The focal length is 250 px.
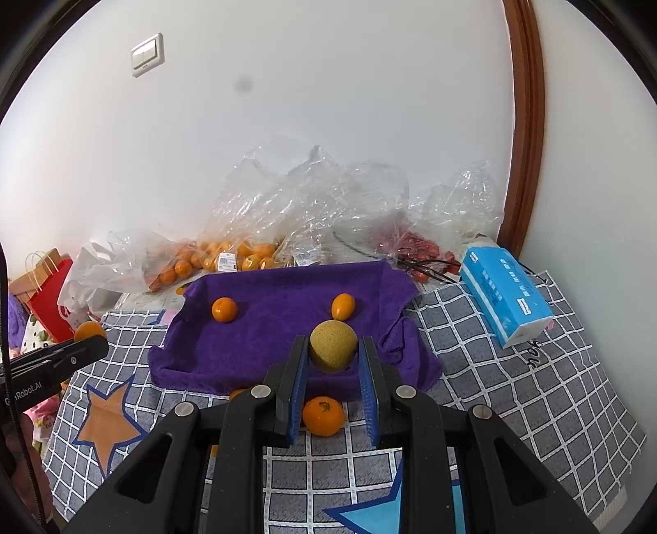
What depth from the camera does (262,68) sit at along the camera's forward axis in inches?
12.99

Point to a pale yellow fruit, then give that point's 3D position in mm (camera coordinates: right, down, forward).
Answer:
[332, 346], at (0, 30, 113)

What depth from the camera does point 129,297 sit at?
0.449m

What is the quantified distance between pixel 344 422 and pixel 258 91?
537mm

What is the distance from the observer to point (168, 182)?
453mm

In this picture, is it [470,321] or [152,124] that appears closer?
[470,321]

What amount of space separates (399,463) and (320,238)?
0.339 meters

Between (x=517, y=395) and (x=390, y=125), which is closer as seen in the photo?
(x=517, y=395)

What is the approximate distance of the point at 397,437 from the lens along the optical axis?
6.2 cm

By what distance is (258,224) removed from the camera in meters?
0.455

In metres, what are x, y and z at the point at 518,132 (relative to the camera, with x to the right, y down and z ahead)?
(0.411, -0.325, 0.375)

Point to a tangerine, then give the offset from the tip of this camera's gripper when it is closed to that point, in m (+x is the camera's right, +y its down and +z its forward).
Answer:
(323, 416), offset (-0.011, 0.098, 0.095)

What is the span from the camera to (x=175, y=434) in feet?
0.163

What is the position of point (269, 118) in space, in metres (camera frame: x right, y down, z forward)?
(-0.118, -0.303, 0.395)

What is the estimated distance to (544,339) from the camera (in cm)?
28.2

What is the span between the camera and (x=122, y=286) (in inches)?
13.42

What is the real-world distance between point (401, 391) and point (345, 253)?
1.203ft

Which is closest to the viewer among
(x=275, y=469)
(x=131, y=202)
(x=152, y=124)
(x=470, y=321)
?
(x=275, y=469)

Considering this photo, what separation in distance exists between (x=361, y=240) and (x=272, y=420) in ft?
1.187
